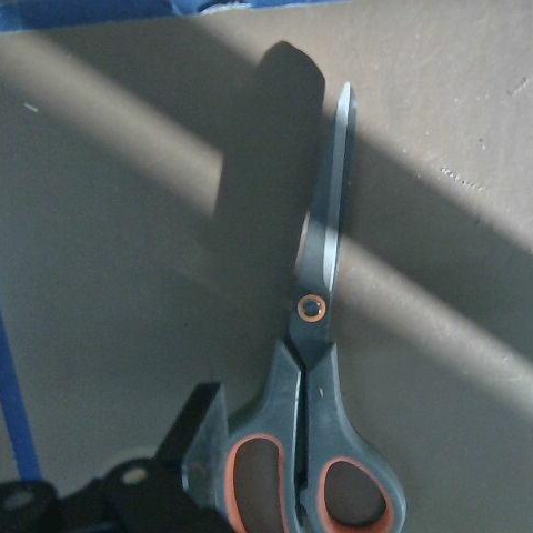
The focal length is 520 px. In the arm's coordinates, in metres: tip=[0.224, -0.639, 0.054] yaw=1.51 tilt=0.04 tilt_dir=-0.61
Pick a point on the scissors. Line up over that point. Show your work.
Scissors: at (298, 416)
Going straight down, the gripper lands at: (377, 338)
Error right in the picture: about -0.029 m
Error up in the picture: about -0.026 m
Picture right, in the arm's axes = (cos(yaw), sin(yaw)) = (cos(1.51), sin(1.51)) = (0.061, 0.998)
Picture up, in the arm's axes = (-sin(yaw), cos(yaw)) = (-0.998, 0.061)
Move = error right * picture right + error up * picture up = -0.029 * (0.061, 0.998) + (-0.026) * (-0.998, 0.061) = (0.024, -0.031) m
Goal = tip + move = (0.224, -0.639) + (0.024, -0.031) = (0.248, -0.670) m
Distance to move = sqrt(0.024^2 + (-0.031)^2) = 0.039 m
Lined up before the move (within 0.02 m)? 0.039 >= 0.02, so no
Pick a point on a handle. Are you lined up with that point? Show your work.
Handle: at (335, 446)
Going straight down, the gripper lands at: (377, 338)
Error right in the picture: about -0.016 m
Error up in the picture: about -0.038 m
Picture right, in the arm's axes = (cos(yaw), sin(yaw)) = (cos(1.51), sin(1.51)) = (0.061, 0.998)
Picture up, in the arm's axes = (-sin(yaw), cos(yaw)) = (-0.998, 0.061)
Move = error right * picture right + error up * picture up = -0.016 * (0.061, 0.998) + (-0.038) * (-0.998, 0.061) = (0.037, -0.018) m
Goal = tip + move = (0.224, -0.639) + (0.037, -0.018) = (0.261, -0.657) m
Distance to move = sqrt(0.037^2 + (-0.018)^2) = 0.041 m
Lined up (within 0.02 m)? 0.041 >= 0.02, so no
